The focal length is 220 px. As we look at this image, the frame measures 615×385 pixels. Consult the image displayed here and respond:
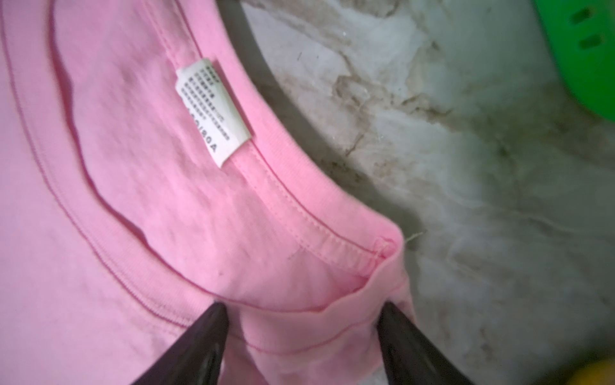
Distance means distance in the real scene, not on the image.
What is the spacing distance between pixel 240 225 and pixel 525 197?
116 mm

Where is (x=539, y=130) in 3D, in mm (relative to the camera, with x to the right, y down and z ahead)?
(92, -22, 83)

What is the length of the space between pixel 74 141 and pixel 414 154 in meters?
0.137

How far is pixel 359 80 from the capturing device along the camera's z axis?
3.43 inches

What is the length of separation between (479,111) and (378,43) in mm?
47

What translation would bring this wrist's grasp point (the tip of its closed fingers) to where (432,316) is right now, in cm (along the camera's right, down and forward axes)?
(5.8, 0.3, 0.3)

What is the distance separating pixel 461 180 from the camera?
8.9cm

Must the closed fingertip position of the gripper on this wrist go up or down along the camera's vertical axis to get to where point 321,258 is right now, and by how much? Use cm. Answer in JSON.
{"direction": "up", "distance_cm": 2.5}

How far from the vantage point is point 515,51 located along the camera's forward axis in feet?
0.265

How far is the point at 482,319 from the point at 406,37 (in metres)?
0.117

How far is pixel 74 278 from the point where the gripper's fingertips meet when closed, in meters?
0.105

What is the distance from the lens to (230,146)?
0.079m

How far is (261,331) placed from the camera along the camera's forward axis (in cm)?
8.9

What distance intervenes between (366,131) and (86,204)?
0.396 feet

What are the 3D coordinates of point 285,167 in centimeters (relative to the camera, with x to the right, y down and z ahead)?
(-0.7, -0.9, 8.5)

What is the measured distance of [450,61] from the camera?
0.273 ft

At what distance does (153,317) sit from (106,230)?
0.133 feet

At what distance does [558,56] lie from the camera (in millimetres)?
78

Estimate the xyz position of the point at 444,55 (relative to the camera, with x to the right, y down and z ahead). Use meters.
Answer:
(0.055, -0.049, 0.083)

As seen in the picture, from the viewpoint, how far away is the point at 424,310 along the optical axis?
0.322 ft

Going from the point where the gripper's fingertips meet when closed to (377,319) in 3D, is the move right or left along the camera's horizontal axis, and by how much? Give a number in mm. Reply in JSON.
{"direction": "right", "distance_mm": 30}

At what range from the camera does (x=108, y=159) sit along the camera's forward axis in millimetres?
86
